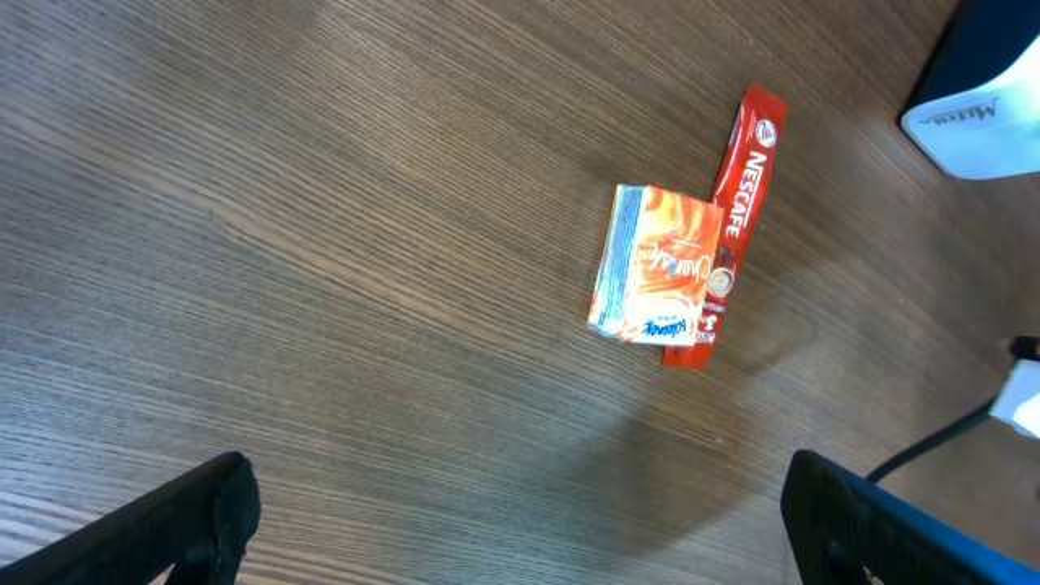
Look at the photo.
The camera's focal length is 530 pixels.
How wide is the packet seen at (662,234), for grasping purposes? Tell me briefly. To fit around the packet seen at (662,234), the fingers should spread 52 millimeters.
